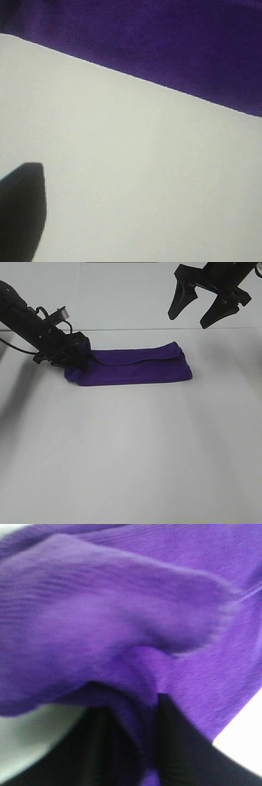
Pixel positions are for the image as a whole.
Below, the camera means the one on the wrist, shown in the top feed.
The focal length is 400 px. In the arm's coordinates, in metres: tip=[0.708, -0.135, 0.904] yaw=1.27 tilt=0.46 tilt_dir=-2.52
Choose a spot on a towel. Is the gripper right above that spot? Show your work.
Towel: pixel (173, 13)
Spot straight below the gripper: (248, 114)
Error right in the picture ≈ -0.056 m
Error up in the picture ≈ 0.069 m
Picture right, in the arm's axes = (cos(yaw), sin(yaw)) = (cos(1.27), sin(1.27)) = (0.296, 0.955)
Picture up, in the arm's axes = (-sin(yaw), cos(yaw)) = (-0.955, 0.296)
Move = error right * picture right + error up * picture up = -0.056 * (0.296, 0.955) + 0.069 * (-0.955, 0.296) = (-0.082, -0.033) m
New position = tip + move = (0.708, -0.135) + (-0.082, -0.033) = (0.626, -0.168) m
Length of the move = sqrt((-0.082)^2 + (-0.033)^2) = 0.088 m
Lined up (within 0.02 m)? 0.088 >= 0.02, so no
